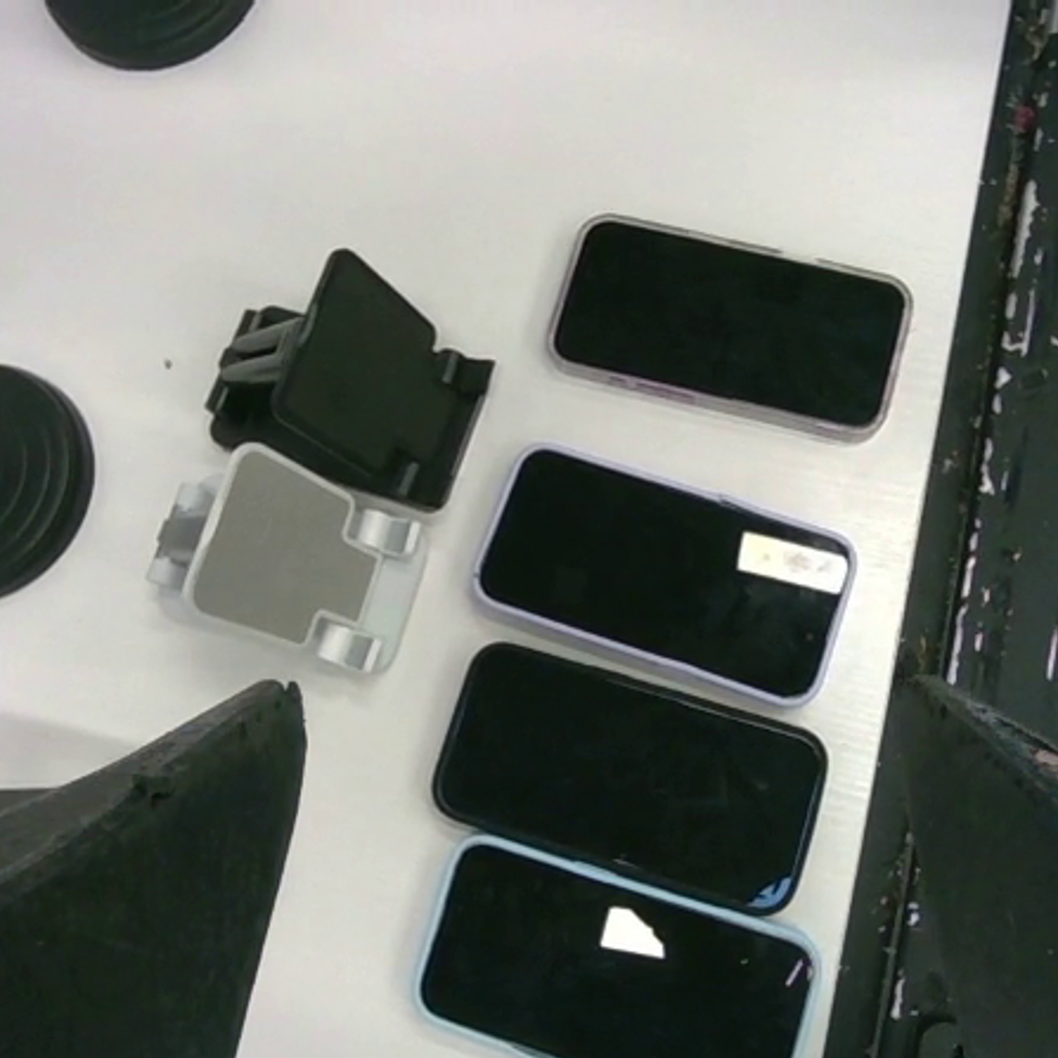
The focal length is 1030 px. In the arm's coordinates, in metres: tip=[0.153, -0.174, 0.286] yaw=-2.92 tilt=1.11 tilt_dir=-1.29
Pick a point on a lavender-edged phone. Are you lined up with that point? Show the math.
Lavender-edged phone: pixel (701, 585)
Where the gripper would land if lowered vertically: (680, 764)
Offset right in the picture ≈ 0.010 m
Offset up in the picture ≈ 0.073 m
Picture right, in the arm's axes = (cos(yaw), sin(yaw)) = (cos(-2.92), sin(-2.92)) = (-0.976, -0.220)
Picture up, in the arm's axes = (-sin(yaw), cos(yaw)) = (0.220, -0.976)
Move = offset right · picture right + offset up · picture up = 0.010 · (-0.976, -0.220) + 0.073 · (0.220, -0.976) = (0.006, -0.073) m
New position = tip + move = (0.153, -0.174) + (0.006, -0.073) = (0.159, -0.247) m
Distance to move = √(0.006² + (-0.073)²) = 0.073 m
Lined up (within 0.02 m)? 0.073 ≥ 0.02, so no
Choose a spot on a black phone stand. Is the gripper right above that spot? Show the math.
Black phone stand: pixel (339, 389)
Where the gripper would land if lowered vertically: (680, 764)
Offset right in the picture ≈ -0.122 m
Offset up in the picture ≈ 0.137 m
Picture right, in the arm's axes = (cos(yaw), sin(yaw)) = (cos(-2.92), sin(-2.92)) = (-0.976, -0.220)
Picture up, in the arm's axes = (-sin(yaw), cos(yaw)) = (0.220, -0.976)
Move = offset right · picture right + offset up · picture up = -0.122 · (-0.976, -0.220) + 0.137 · (0.220, -0.976) = (0.149, -0.107) m
New position = tip + move = (0.153, -0.174) + (0.149, -0.107) = (0.302, -0.281) m
Distance to move = √(0.149² + (-0.107)²) = 0.183 m
Lined up (within 0.02 m)? 0.183 ≥ 0.02, so no
